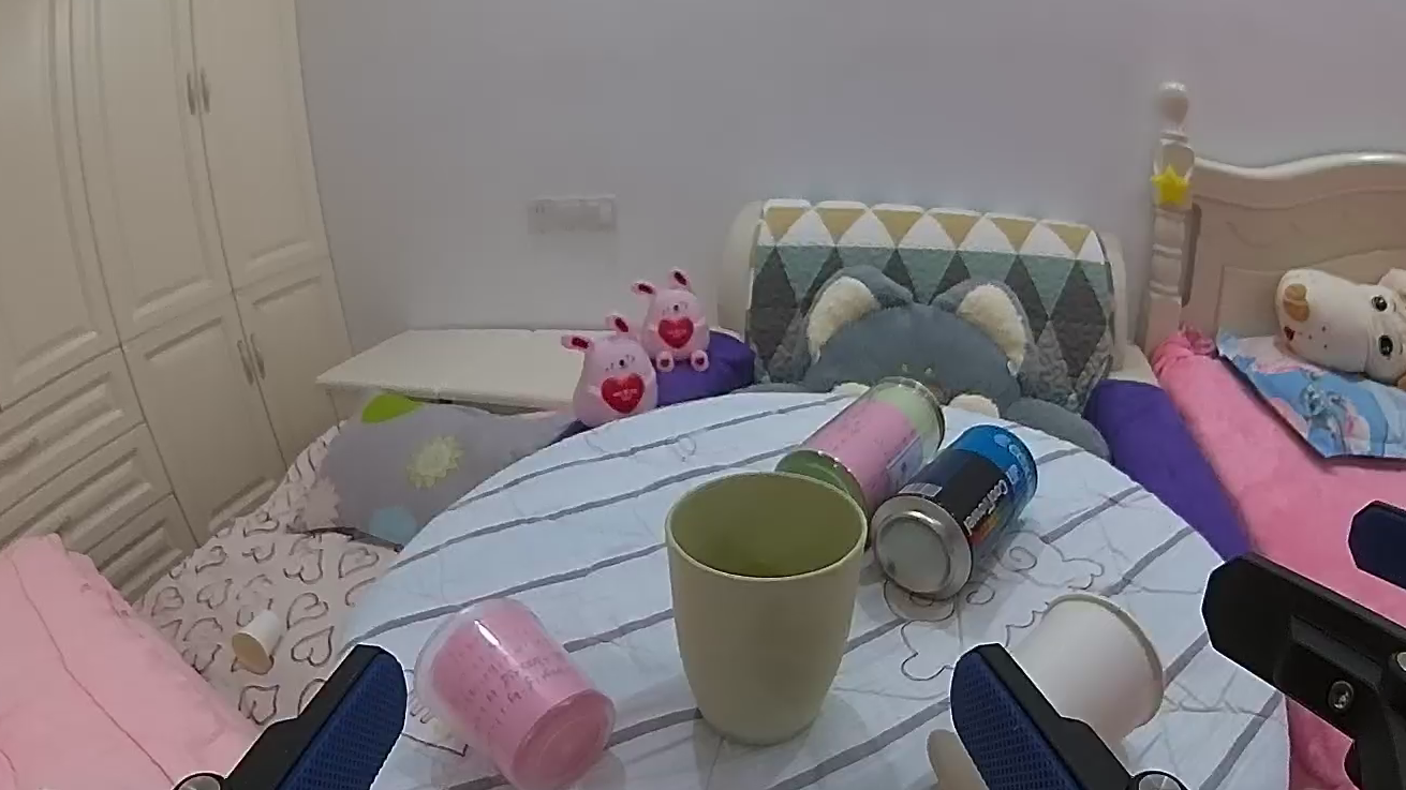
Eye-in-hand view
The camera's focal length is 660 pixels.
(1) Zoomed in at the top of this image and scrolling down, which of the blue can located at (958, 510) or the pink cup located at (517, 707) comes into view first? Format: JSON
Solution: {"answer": "the blue can"}
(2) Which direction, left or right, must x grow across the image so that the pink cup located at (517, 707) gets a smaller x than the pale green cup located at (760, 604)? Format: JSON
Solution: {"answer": "right"}
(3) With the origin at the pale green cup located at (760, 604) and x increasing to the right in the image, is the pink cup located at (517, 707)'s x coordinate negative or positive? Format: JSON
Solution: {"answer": "negative"}
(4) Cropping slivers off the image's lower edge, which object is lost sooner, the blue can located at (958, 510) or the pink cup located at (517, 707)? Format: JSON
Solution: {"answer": "the pink cup"}
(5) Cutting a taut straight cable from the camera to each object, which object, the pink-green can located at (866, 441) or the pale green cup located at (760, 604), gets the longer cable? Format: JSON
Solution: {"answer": "the pink-green can"}
